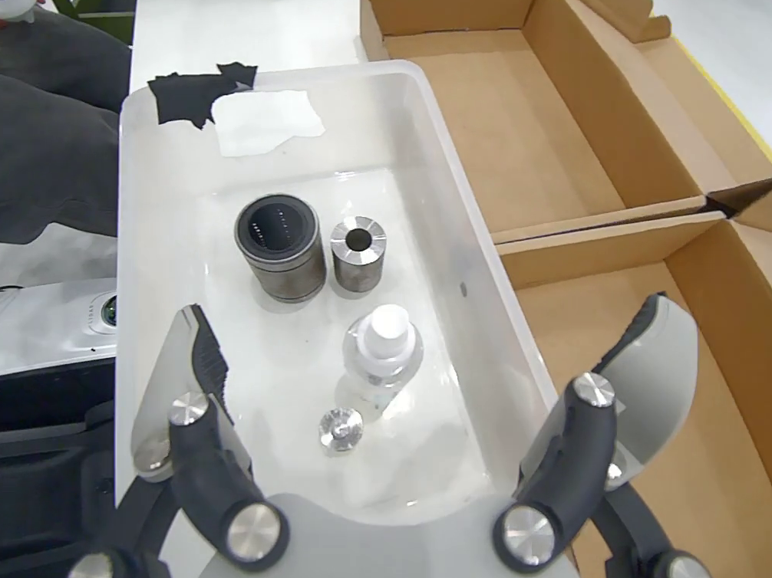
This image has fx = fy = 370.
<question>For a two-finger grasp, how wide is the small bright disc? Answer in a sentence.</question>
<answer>My estimate is 25 mm.</answer>
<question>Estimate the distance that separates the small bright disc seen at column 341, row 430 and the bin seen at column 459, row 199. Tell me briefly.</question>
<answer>Estimated: 151 mm.</answer>
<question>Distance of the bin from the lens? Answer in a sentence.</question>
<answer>The bin sits about 222 mm away.</answer>
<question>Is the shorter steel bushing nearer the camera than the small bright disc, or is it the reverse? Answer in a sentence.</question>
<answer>The small bright disc is closer.</answer>
